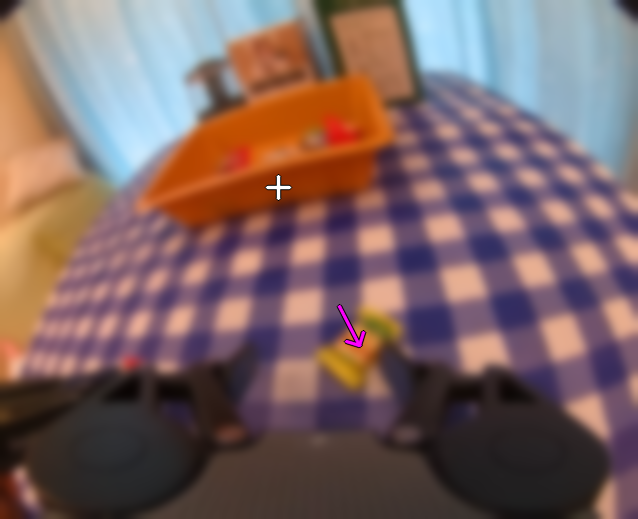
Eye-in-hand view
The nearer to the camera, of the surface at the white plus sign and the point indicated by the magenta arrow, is the point indicated by the magenta arrow.
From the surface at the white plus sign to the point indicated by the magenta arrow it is 7 inches.
